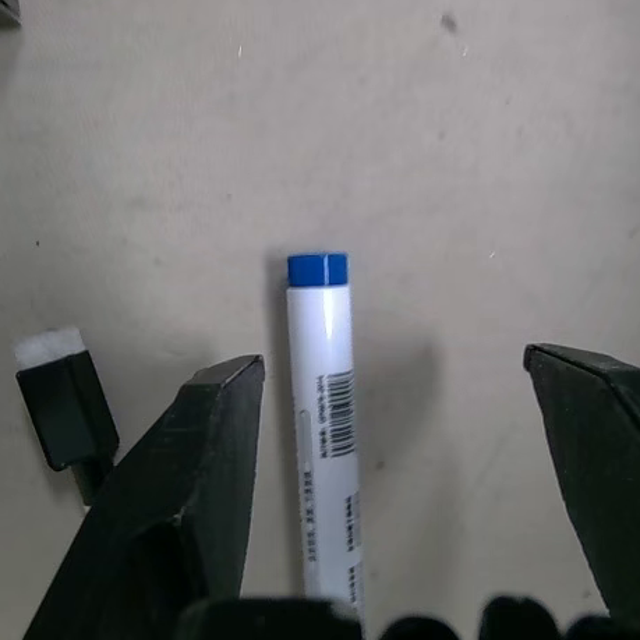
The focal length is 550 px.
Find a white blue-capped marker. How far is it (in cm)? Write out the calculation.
Position in the image: (322, 417)
Edge pixels: (296, 435), (354, 432)
Span in pixels = sqrt((354 - 296)**2 + (435 - 432)**2) = 58 px
Actual span ~ 1.3 cm
Depth = focal length * actual span / span in pixels = 550 * 1.3 / 58 = 12.3 cm
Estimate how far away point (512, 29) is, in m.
0.132
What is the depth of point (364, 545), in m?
0.143
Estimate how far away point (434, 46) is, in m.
0.131
